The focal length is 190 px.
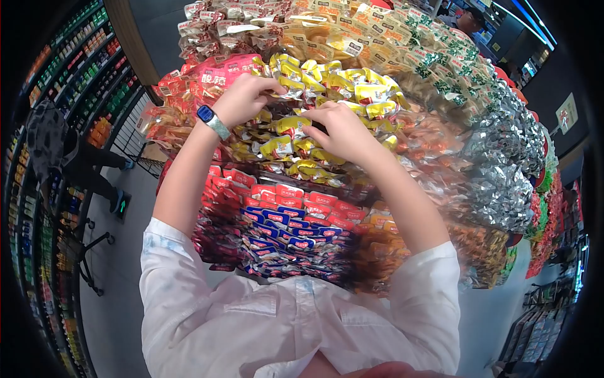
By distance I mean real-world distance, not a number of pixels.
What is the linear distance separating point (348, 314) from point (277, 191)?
1.099ft

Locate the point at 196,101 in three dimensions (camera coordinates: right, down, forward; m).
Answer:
(-0.211, -0.184, 0.324)

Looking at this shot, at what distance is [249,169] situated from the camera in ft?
1.54

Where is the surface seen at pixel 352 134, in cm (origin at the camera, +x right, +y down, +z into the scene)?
(7.8, -8.6, 27.3)

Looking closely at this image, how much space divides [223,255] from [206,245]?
5.2cm

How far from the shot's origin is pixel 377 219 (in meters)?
0.49

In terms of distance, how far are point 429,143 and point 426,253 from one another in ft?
1.05

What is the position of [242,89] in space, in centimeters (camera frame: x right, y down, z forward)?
(-8.6, -15.1, 24.7)

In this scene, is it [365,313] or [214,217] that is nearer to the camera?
[365,313]

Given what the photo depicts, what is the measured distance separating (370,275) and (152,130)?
2.247 ft

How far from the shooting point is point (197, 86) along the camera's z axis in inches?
13.41

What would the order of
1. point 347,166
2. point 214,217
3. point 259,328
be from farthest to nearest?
1. point 214,217
2. point 347,166
3. point 259,328

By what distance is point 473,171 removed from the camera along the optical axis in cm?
41.5

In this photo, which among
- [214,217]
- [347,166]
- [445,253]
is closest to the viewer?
[445,253]

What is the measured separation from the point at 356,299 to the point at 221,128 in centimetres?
41.8

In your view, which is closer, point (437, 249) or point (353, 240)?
point (437, 249)

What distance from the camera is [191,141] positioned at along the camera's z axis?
0.26 m

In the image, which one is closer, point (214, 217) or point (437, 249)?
point (437, 249)

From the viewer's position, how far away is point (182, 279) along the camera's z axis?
8.75 inches

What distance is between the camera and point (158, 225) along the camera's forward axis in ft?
0.80

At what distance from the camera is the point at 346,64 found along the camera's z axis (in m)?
0.39

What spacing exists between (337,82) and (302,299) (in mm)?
442

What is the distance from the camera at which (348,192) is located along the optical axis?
0.48m
